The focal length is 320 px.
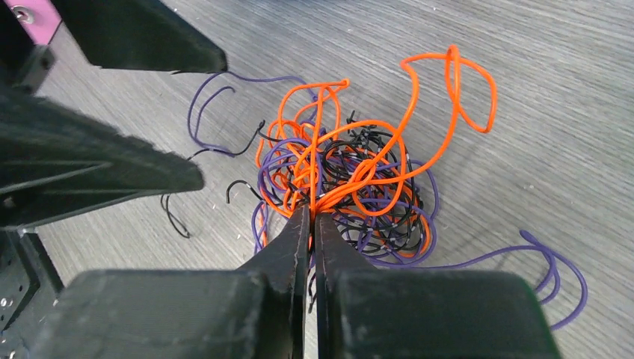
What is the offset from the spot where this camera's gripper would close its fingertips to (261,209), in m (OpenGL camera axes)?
(-0.039, -0.004, -0.087)

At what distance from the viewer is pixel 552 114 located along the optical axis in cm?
17.3

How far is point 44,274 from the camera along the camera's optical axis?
33.0 cm

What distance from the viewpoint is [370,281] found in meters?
0.034

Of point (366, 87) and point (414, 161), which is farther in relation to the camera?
point (366, 87)

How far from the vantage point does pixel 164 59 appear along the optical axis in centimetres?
17.5

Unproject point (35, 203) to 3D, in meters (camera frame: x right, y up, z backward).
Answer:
(-0.116, -0.009, -0.131)

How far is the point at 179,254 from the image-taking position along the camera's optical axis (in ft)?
0.867

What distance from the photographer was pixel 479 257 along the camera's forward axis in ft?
0.576

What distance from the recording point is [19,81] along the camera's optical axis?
0.142m

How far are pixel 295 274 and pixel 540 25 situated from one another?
0.665ft

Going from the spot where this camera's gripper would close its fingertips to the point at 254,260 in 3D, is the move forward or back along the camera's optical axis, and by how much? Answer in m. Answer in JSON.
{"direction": "back", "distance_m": 0.061}

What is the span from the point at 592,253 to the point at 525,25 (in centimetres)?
13.0

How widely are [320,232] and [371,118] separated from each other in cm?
12.4

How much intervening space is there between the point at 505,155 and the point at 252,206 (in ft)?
0.556

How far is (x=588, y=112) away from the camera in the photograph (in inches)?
6.55

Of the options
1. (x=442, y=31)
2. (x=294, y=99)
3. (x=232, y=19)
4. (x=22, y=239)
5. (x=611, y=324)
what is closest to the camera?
(x=611, y=324)

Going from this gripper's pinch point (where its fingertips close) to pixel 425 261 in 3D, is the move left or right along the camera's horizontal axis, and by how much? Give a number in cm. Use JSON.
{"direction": "right", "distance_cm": 6.5}

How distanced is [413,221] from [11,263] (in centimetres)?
42.2

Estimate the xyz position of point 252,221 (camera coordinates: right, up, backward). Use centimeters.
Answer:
(-4.8, -3.0, -23.6)

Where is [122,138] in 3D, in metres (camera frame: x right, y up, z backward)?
(-0.072, 0.015, -0.118)

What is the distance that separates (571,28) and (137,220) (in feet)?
1.137

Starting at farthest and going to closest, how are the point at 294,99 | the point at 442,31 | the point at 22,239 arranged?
1. the point at 22,239
2. the point at 294,99
3. the point at 442,31

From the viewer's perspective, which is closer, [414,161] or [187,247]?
[414,161]

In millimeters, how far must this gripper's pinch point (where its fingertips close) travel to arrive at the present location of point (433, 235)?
79

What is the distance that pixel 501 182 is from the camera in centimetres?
17.8

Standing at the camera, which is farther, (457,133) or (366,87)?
(366,87)
